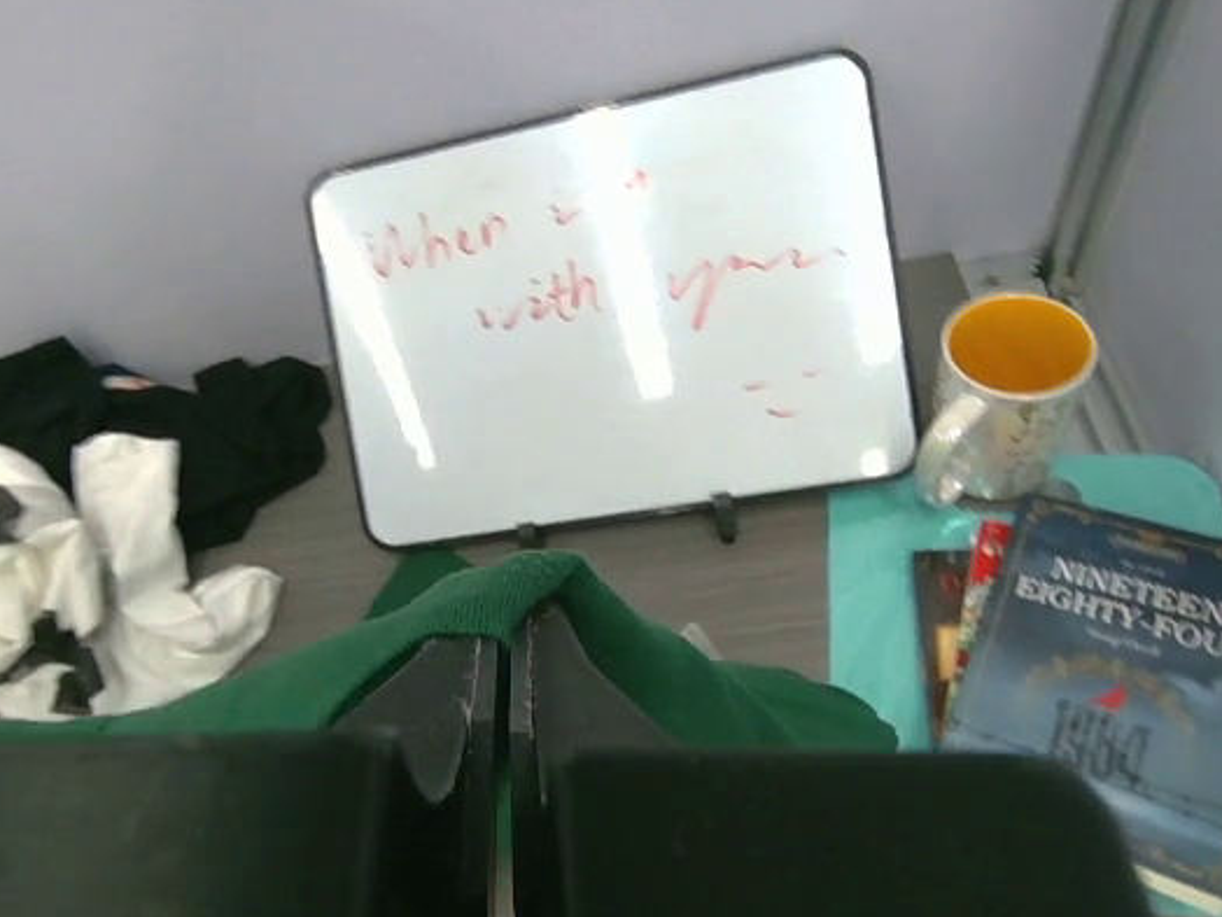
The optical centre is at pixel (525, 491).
Q1. What translation vector, in m, points from the camera to the yellow-and-white mug? Axes: x right, y down, z forward.
A1. (0.335, -0.087, 0.617)

Q2. pos of the book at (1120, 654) relative to cam, x right, y down, z forward, in m
A2. (0.340, 0.093, 0.518)

